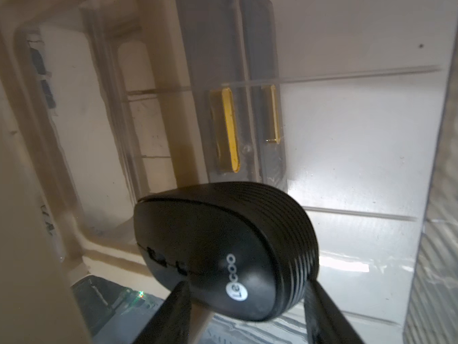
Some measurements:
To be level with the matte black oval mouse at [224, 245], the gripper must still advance 1.8 cm.
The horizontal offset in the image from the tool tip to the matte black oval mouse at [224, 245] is 1.0 cm left.
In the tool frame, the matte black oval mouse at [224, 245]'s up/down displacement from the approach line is 0.9 cm up.
